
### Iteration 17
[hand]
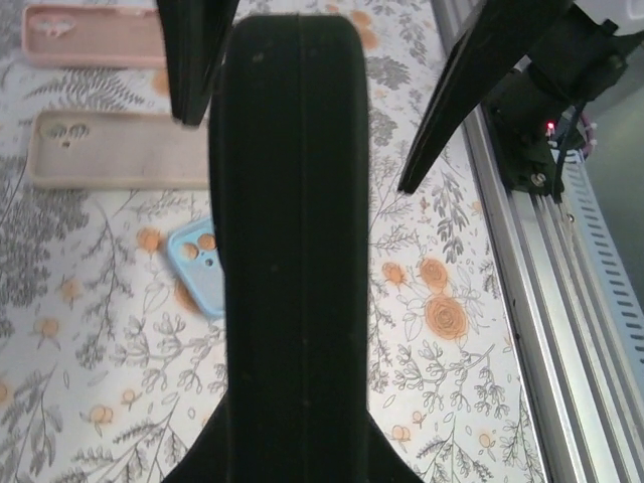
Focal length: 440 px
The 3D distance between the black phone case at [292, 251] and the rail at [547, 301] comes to 426 mm.
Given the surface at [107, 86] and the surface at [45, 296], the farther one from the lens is the surface at [107, 86].

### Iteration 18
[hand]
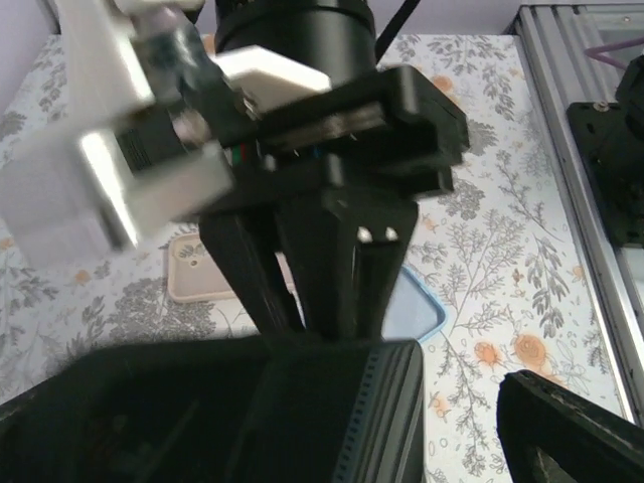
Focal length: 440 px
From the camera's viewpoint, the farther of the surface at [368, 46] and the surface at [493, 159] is the surface at [493, 159].
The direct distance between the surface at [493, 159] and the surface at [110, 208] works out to 516 mm.

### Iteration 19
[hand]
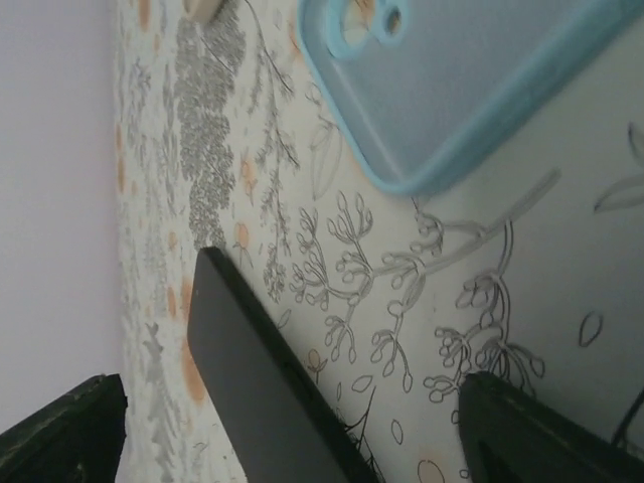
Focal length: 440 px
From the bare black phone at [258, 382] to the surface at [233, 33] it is 156 mm.
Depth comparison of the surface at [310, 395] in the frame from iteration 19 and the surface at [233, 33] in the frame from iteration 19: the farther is the surface at [233, 33] in the frame from iteration 19.
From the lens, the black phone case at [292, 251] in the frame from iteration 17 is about 51 mm away.
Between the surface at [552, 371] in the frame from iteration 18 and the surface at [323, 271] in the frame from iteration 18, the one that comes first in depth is the surface at [323, 271] in the frame from iteration 18.
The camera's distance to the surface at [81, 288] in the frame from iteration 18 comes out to 428 mm.
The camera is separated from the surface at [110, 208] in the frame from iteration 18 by 76 mm.
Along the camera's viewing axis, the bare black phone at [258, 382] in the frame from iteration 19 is 173 mm out.
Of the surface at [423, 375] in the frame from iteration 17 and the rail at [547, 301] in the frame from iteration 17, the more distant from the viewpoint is the rail at [547, 301] in the frame from iteration 17.
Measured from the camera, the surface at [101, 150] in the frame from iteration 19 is 471 mm away.
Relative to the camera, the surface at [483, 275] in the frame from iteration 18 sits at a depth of 449 mm.
